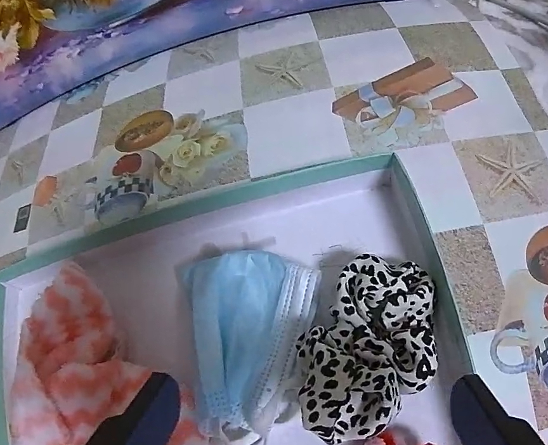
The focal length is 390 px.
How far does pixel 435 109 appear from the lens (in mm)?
246

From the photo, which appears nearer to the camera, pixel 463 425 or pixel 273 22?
pixel 463 425

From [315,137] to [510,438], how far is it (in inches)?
8.61

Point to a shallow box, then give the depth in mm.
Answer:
[406,184], 196 mm

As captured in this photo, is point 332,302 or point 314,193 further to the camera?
point 314,193

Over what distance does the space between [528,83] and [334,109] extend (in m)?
0.157

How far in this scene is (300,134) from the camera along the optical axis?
0.258 metres

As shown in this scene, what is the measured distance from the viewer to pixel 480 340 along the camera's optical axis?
0.177 meters

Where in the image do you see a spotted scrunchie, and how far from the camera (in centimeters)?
(368,330), 17.1 centimeters

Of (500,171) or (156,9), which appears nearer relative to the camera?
(500,171)

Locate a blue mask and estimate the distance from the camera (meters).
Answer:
[241, 324], 0.184 meters

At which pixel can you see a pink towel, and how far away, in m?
(64, 349), 0.173 m

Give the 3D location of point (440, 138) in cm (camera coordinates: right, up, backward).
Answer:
(10.8, 5.8, -23.6)

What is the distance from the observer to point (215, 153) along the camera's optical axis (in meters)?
0.268

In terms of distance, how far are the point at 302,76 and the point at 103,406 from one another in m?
0.255

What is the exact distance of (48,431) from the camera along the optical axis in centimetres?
14.1

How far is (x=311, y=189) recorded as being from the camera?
0.225 metres

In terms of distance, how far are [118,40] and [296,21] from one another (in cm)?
17.0

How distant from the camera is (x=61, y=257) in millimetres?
239

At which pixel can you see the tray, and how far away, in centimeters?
(422, 229), 18.6 centimeters

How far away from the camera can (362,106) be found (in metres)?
0.258

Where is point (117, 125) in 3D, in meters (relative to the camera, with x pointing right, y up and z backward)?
(-0.135, 0.086, -0.311)
